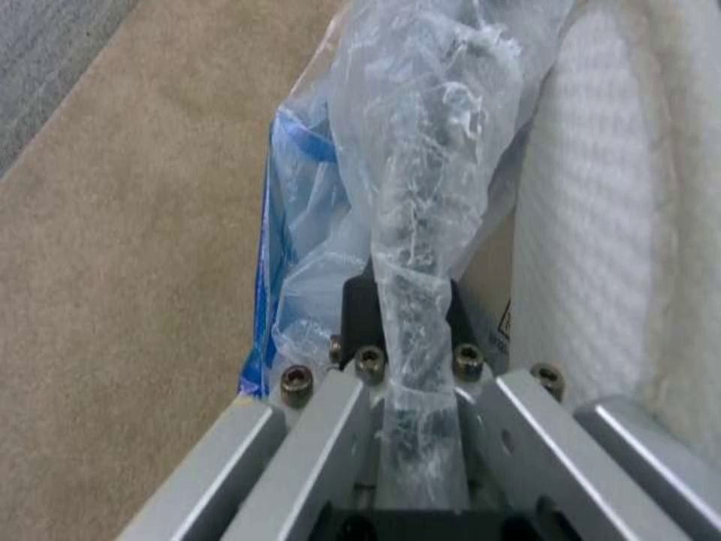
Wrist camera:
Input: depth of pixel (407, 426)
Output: 9.3 centimeters.
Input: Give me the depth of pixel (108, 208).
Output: 43.9 centimeters.
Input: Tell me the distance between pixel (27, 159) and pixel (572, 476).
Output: 62.5 centimeters.
